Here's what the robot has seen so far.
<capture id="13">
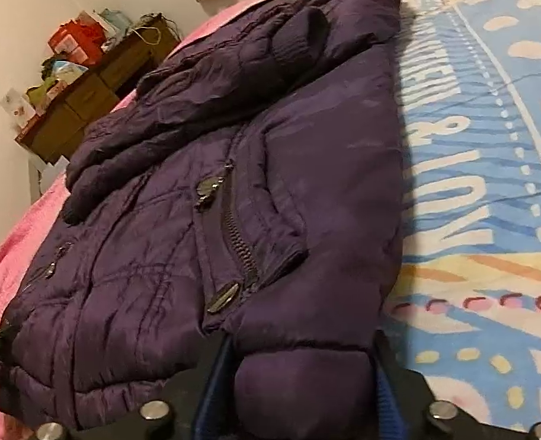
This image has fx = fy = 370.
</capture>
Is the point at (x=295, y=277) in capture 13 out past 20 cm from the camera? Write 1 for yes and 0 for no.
0

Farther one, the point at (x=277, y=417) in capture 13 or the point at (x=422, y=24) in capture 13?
point at (x=422, y=24) in capture 13

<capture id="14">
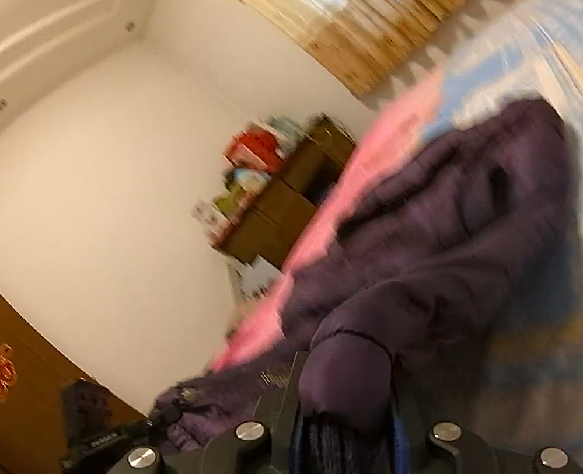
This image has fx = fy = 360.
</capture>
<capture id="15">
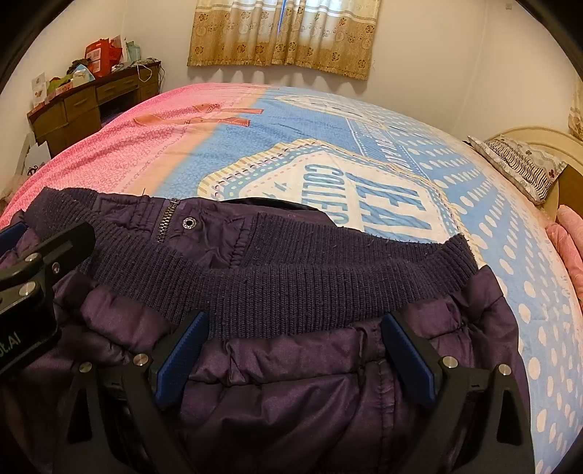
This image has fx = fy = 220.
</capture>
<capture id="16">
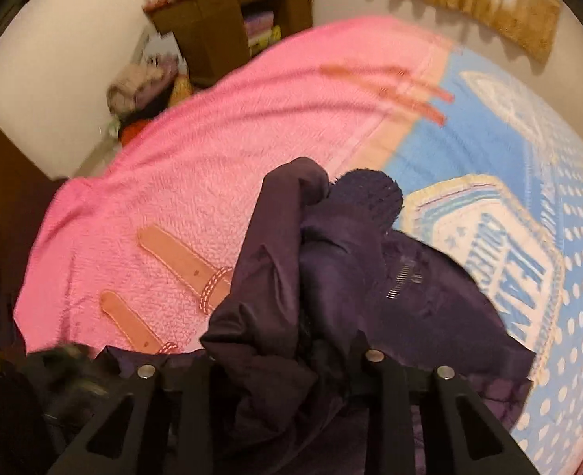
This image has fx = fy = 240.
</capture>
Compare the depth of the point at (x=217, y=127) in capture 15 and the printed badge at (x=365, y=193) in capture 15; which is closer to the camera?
printed badge at (x=365, y=193) in capture 15

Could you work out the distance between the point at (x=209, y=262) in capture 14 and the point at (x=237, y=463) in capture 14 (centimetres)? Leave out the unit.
224.8

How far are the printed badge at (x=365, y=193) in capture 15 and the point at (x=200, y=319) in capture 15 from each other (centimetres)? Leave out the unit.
22.1

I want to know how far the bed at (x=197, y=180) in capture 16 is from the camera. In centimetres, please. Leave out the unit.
32.5

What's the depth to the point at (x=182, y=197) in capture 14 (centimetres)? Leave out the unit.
234.9

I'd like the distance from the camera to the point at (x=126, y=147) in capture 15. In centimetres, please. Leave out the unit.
25.8

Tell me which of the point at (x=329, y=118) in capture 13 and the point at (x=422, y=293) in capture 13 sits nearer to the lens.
point at (x=422, y=293) in capture 13

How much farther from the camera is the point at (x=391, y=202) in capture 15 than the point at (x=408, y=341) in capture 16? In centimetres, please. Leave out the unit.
4.7

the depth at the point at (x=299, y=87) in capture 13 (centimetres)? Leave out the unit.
26.8

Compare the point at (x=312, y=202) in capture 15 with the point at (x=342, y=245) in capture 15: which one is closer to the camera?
point at (x=342, y=245) in capture 15

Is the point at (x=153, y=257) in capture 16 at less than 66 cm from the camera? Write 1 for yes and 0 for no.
1

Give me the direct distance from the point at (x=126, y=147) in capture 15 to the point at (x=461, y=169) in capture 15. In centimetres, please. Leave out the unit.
73.8

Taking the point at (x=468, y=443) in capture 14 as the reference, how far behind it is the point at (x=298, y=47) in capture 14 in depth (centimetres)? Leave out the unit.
224.4

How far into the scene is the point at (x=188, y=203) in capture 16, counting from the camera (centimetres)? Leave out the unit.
31.3

